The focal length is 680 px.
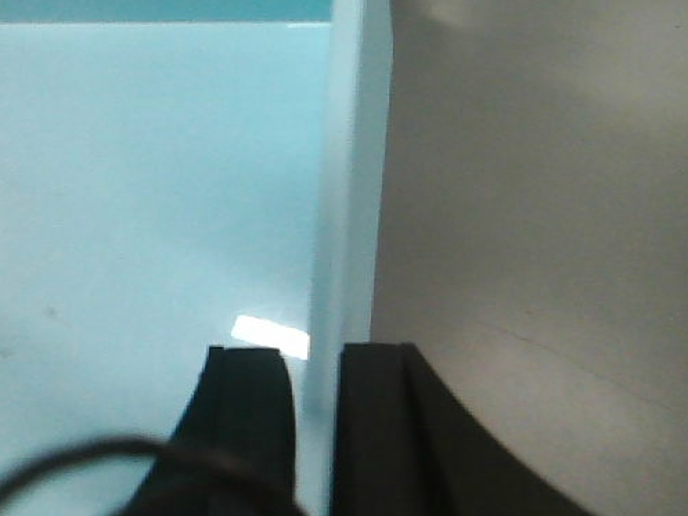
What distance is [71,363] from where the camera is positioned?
9.07 inches

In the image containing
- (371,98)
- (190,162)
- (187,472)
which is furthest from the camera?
(190,162)

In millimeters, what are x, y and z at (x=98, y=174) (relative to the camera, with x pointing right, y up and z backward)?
(-80, 27, -220)

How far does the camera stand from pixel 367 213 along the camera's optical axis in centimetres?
21.4

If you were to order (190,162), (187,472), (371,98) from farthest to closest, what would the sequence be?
(190,162), (371,98), (187,472)

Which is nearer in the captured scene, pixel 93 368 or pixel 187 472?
pixel 187 472

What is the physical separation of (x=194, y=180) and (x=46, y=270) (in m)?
0.057

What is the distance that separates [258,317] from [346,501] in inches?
5.66

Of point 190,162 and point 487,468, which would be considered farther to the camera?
point 190,162

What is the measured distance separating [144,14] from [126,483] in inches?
6.21

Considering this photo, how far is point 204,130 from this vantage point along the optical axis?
0.224 metres

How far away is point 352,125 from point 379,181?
0.170 meters

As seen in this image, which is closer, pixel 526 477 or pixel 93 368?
pixel 526 477

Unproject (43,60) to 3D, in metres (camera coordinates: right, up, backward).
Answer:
(-0.100, 0.066, -0.221)

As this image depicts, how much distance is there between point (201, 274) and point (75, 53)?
3.36 inches

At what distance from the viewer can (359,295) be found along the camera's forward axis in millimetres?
192

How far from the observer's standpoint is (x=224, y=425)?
9.2cm

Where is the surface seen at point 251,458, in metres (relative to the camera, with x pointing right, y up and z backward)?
(-0.012, -0.025, -0.087)

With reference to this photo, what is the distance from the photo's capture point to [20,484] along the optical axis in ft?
0.785

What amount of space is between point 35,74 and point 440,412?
18.7 cm

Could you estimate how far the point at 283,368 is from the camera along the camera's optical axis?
106 mm

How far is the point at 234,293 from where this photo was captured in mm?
225

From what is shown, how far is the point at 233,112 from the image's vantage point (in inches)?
8.89
